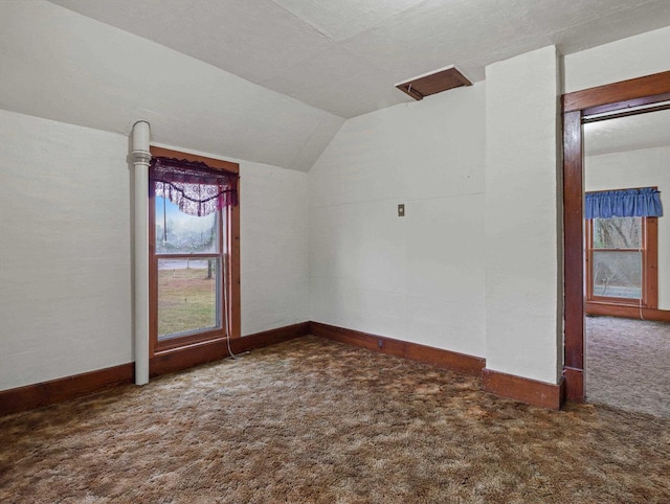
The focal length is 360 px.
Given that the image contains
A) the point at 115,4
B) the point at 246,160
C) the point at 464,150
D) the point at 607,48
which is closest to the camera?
the point at 115,4

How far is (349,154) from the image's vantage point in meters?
4.35

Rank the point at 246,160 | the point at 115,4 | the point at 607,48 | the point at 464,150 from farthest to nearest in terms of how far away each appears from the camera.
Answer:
the point at 246,160 → the point at 464,150 → the point at 607,48 → the point at 115,4

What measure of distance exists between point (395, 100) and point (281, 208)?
1.85 metres

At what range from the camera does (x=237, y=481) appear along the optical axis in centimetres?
188

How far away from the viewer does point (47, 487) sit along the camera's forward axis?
6.05 feet

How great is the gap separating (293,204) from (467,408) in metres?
3.11

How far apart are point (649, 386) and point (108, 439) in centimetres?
418

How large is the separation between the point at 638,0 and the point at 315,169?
335 centimetres

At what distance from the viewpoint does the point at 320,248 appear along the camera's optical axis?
15.5 feet

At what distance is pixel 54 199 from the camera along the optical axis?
9.34 feet

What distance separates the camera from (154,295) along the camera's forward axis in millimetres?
3406

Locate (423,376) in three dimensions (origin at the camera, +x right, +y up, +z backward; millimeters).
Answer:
(811, -1147, -3295)

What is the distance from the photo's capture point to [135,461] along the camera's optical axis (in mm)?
2057

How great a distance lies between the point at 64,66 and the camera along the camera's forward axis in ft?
8.33

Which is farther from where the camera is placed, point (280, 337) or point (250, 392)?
point (280, 337)

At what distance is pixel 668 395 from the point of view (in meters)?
2.85

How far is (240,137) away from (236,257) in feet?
4.29

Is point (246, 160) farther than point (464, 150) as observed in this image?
Yes

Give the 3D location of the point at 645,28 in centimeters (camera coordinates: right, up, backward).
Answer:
(209, 150, -242)

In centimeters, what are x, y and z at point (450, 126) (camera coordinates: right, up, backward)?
(111, 122, -346)

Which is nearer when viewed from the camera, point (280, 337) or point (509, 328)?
point (509, 328)

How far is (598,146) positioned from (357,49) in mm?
4888
